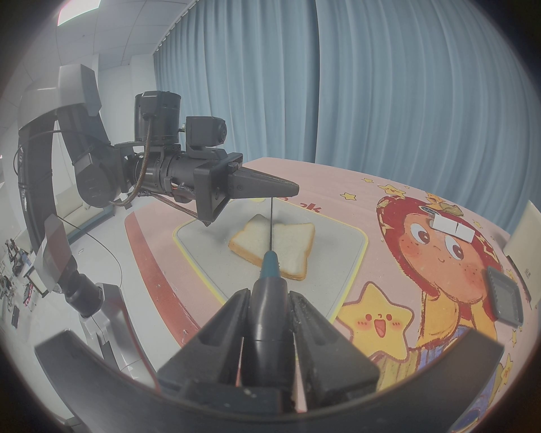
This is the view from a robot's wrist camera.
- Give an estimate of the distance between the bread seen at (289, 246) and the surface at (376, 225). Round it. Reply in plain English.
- The distance of the bread seen at (289, 246) from the surface at (376, 225) is about 6 inches.
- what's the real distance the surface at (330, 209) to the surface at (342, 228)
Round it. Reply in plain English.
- Between the surface at (330, 209) and the surface at (342, 228), the distance is 2 inches.
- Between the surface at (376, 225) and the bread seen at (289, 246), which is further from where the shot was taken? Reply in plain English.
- Comparing the bread seen at (289, 246) with the surface at (376, 225), the object at greater depth is the surface at (376, 225).
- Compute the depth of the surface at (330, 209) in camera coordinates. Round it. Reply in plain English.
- Measured from the camera, the surface at (330, 209) is 10 inches away.
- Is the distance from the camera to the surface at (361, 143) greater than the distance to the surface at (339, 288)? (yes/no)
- yes
